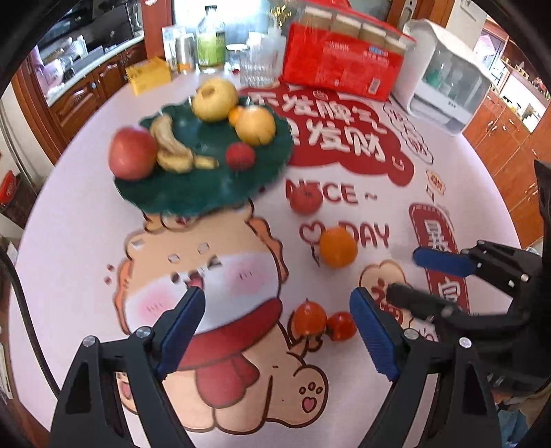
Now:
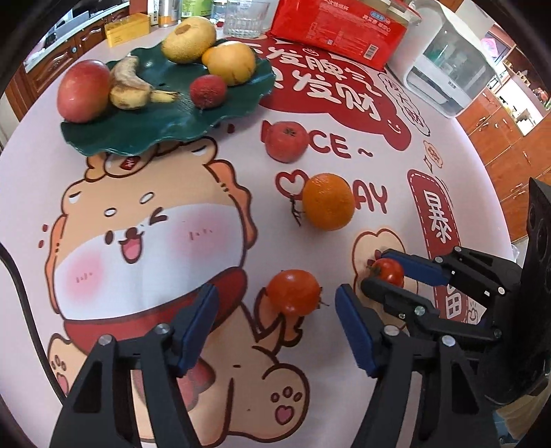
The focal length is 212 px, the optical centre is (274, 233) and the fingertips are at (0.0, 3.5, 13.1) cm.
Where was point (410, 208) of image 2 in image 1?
[410, 239]
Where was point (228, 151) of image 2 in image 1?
[262, 208]
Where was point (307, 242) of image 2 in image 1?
[324, 276]
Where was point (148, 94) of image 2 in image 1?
[192, 161]
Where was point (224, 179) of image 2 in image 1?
[261, 232]
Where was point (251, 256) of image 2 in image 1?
[285, 289]
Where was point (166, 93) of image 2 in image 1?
[206, 159]
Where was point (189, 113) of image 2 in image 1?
[228, 177]
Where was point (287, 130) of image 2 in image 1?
[306, 193]
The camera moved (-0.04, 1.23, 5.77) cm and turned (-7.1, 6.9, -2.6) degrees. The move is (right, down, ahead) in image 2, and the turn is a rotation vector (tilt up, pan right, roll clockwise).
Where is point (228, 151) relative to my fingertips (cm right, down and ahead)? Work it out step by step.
In image 1: (262, 208)
Lens distortion: too large to triangulate
Estimated depth ~ 16.3 cm
Right of the camera ~ -3.8 cm
Down from the camera ~ -6.8 cm
From the fingertips = (right, down, depth) - fingertips = (-3.8, -6.8, 16.3) - (0.0, 3.5, 13.1) = (-3.8, -10.3, 3.2) cm
Is that point where the fingertips would close? no
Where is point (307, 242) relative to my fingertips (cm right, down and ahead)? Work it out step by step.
In image 1: (324, 276)
Lens distortion: too large to triangulate
Estimated depth ~ 15.1 cm
Right of the camera = (x - centre x) * depth / focal length = (307 - 274) * 15.1 / 212 = 2.4 cm
Down from the camera = (y - centre y) * depth / focal length = (242 - 233) * 15.1 / 212 = 0.6 cm
From the fingertips = (right, down, depth) - fingertips = (2.4, 0.6, 15.1) - (0.0, 3.5, 13.1) = (2.4, -2.9, 2.0) cm
Is that point where the fingertips would close? no
